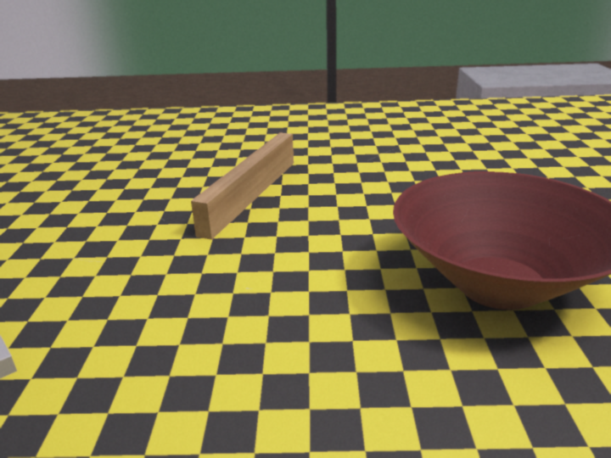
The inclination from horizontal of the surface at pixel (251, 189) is 90°.
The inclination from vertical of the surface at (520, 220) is 42°.
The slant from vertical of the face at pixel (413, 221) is 40°.
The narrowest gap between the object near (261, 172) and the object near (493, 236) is 10.6 centimetres.
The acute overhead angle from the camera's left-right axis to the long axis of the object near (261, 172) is 69°.
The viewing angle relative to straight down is 61°.
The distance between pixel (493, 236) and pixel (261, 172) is 15.7 centimetres.
